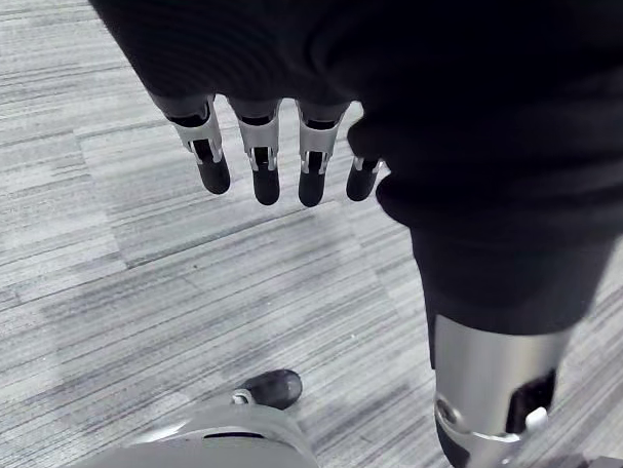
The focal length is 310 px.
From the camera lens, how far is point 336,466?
0.502 m

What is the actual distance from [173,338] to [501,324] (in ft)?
1.821

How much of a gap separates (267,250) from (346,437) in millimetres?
359

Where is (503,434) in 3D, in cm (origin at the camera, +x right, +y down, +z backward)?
(6.2, 6.5, -9.6)

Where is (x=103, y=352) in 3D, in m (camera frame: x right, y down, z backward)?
(-0.325, 0.186, -0.498)

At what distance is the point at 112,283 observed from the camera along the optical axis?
21.00 inches

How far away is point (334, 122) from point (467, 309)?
8.5 centimetres

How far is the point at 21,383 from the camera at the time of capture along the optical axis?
463 mm

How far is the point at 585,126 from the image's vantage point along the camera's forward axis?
1.96 inches

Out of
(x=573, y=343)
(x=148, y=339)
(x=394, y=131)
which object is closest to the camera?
(x=394, y=131)

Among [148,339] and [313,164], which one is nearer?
[313,164]

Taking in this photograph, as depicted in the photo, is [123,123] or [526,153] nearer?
[526,153]

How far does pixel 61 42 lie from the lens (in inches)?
26.87

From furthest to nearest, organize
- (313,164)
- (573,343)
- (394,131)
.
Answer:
(573,343) → (313,164) → (394,131)

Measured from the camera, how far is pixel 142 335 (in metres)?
0.516

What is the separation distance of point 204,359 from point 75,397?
0.600 feet

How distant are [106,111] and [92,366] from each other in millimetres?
478

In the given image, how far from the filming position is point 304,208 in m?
0.666

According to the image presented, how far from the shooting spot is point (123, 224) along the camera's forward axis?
571mm

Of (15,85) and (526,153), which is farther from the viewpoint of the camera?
(15,85)

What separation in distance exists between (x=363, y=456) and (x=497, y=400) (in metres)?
0.542

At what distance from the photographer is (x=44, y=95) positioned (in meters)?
0.626

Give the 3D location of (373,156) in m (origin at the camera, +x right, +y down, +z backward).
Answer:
(0.013, -0.016, -0.066)
